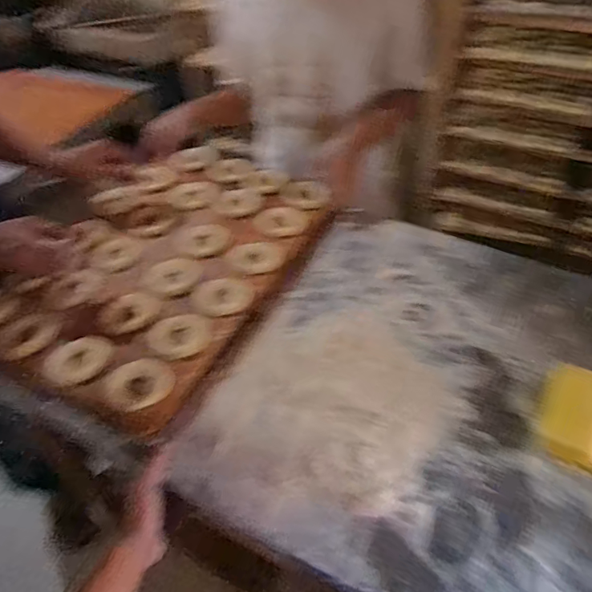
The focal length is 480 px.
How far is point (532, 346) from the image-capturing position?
729 mm

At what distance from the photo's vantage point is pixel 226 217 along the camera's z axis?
0.976m

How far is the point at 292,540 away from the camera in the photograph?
0.583 metres

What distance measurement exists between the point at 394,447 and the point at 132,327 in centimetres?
44.5

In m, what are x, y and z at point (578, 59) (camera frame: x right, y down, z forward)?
(0.861, -0.720, 1.394)

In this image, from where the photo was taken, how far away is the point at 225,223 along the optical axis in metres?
0.965

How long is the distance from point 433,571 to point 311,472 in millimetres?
183

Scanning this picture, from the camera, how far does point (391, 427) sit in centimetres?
66.4

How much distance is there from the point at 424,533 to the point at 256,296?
440mm

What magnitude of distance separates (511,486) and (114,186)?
91.0 centimetres

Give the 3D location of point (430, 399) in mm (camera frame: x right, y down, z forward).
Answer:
(193, 149, 681)

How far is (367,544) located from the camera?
571 mm

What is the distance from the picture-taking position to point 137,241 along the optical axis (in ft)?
2.996

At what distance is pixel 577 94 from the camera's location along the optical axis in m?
1.444

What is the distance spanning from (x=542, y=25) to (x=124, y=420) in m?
1.559

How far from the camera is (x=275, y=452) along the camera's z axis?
0.653 m

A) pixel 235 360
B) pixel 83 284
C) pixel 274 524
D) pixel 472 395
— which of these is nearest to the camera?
pixel 274 524

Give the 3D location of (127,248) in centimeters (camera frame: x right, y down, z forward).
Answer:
(-31.2, -8.9, 90.3)

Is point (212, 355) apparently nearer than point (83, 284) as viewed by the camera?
Yes

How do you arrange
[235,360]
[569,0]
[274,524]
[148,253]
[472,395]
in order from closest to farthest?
1. [274,524]
2. [472,395]
3. [235,360]
4. [148,253]
5. [569,0]

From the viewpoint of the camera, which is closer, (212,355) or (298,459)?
(298,459)

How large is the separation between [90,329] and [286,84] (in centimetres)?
77.5

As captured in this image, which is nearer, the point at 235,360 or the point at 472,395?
the point at 472,395
